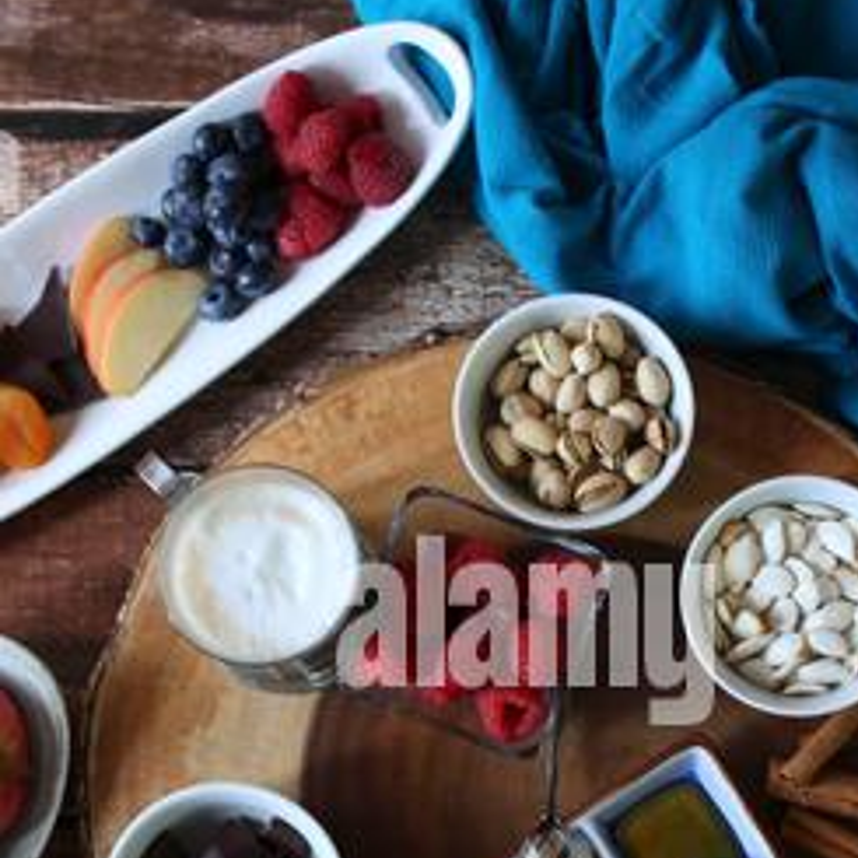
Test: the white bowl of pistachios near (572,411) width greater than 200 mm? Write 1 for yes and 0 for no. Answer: 0
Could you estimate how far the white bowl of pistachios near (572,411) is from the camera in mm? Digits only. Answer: 1057
